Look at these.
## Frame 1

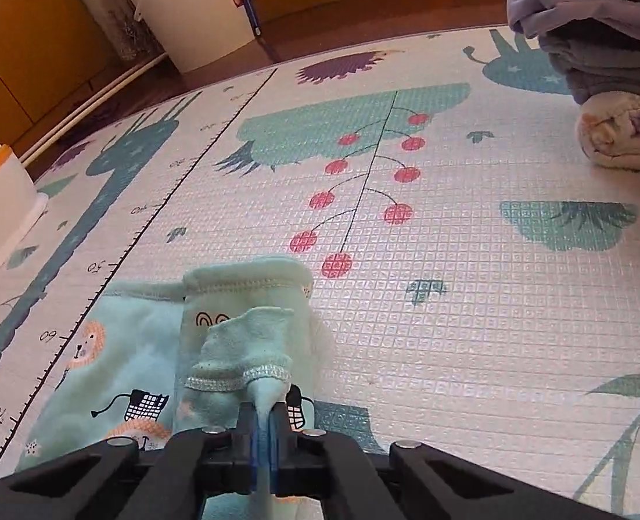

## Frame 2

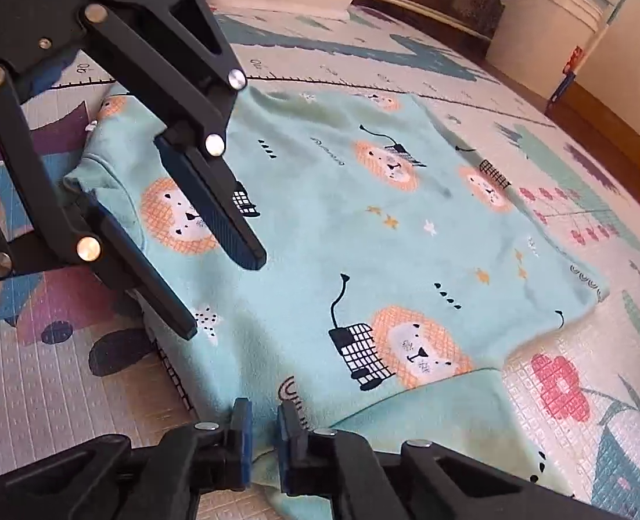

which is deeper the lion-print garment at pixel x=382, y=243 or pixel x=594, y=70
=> pixel x=594, y=70
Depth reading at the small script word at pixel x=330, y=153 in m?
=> 0.35
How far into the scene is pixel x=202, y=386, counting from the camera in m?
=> 0.16
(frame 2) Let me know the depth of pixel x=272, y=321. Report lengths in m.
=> 0.20
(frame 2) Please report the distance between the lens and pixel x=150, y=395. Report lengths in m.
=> 0.17
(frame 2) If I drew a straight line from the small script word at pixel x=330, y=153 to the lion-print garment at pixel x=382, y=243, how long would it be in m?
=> 0.11
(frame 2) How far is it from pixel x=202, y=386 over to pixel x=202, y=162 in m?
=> 0.08
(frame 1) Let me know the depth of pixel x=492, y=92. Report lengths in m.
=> 0.44
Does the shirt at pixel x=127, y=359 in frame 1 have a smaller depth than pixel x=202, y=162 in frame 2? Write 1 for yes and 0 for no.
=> 0
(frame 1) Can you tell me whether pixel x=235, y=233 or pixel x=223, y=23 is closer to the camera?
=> pixel x=235, y=233
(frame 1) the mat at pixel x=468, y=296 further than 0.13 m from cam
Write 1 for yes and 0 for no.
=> 1
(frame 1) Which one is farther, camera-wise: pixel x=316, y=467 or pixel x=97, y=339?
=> pixel x=97, y=339
